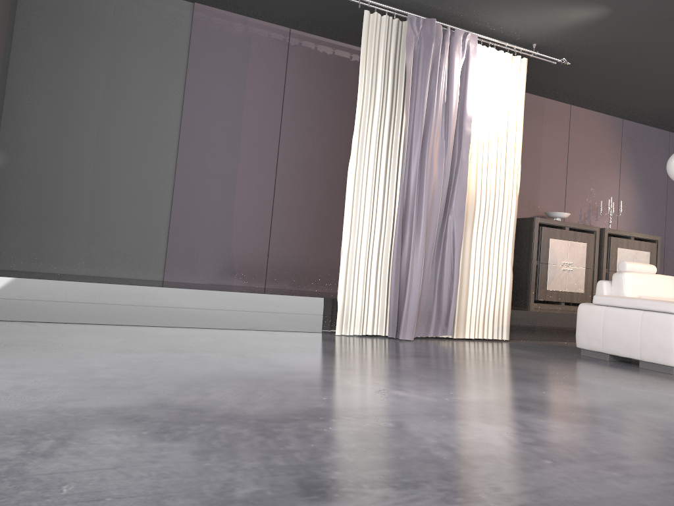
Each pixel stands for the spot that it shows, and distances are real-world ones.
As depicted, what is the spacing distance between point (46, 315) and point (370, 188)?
272cm

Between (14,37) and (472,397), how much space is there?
15.5 feet

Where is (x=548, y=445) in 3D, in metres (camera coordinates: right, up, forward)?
(0.75, -0.79, 2.08)

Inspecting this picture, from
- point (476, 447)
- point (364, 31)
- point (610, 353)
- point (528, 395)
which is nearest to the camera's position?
point (476, 447)

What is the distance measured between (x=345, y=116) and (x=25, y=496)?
5389 mm

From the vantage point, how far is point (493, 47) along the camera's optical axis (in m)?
6.10

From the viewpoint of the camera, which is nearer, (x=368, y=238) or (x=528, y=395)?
(x=528, y=395)

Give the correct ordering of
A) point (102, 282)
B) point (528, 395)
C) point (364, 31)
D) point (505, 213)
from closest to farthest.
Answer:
1. point (528, 395)
2. point (102, 282)
3. point (364, 31)
4. point (505, 213)

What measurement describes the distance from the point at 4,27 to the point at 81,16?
2.93ft

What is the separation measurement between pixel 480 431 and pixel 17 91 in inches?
186

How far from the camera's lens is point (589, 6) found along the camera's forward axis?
5.03 m

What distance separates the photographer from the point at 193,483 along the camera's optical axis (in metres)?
1.43

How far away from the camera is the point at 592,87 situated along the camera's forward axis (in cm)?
702

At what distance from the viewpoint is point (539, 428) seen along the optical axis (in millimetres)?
2309

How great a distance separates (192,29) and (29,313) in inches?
120

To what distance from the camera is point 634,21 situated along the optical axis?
524 centimetres

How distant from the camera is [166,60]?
5.55 metres

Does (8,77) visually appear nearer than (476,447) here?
No

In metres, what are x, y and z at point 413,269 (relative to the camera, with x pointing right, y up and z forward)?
(0.66, -0.39, 5.06)

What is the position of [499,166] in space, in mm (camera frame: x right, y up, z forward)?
(1593, 567, 5724)

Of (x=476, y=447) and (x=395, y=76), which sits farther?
(x=395, y=76)

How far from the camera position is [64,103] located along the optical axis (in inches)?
203

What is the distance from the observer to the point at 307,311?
4973 millimetres
